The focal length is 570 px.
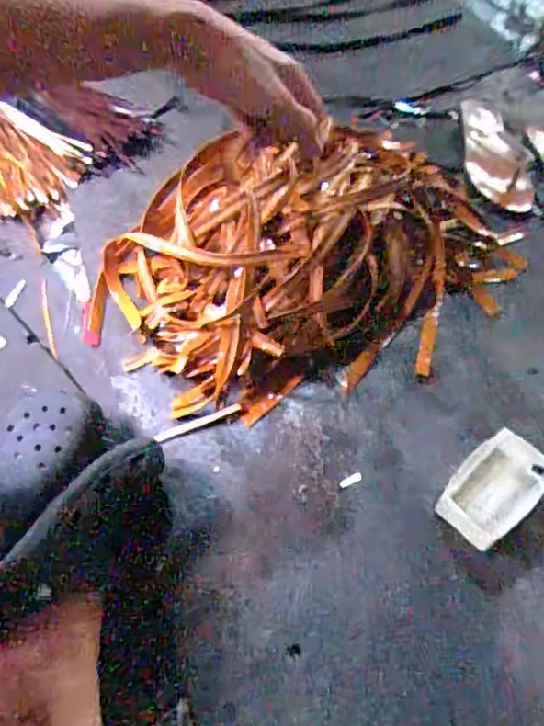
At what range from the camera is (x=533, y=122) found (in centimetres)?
94.2

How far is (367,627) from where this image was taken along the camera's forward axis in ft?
1.72

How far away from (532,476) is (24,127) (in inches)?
34.99

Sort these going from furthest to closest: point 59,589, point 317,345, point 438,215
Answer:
point 438,215 → point 317,345 → point 59,589

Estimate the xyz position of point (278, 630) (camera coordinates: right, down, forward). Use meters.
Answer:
(0.006, 0.251, 0.529)

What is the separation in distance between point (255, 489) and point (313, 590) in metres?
0.11

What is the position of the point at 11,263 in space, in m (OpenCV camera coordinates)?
(-0.355, -0.136, 0.771)

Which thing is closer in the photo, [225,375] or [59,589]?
[59,589]

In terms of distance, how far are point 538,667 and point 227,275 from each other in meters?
0.47

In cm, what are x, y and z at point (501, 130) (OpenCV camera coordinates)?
(36.7, -37.2, 90.4)

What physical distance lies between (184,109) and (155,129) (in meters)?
0.08

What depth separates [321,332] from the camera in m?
0.62

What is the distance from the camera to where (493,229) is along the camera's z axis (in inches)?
30.67

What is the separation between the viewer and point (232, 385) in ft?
2.05

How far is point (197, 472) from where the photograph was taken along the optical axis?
0.59 meters

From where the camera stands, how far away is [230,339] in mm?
624

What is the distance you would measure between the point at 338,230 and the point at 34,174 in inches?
20.97

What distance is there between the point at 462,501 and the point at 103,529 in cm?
34.9

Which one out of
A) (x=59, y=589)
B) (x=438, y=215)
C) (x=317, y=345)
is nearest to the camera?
(x=59, y=589)

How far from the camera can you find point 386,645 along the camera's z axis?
20.32 inches

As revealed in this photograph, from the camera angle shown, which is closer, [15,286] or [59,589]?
[59,589]

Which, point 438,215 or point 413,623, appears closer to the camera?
point 413,623

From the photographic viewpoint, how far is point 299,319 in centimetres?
61.1
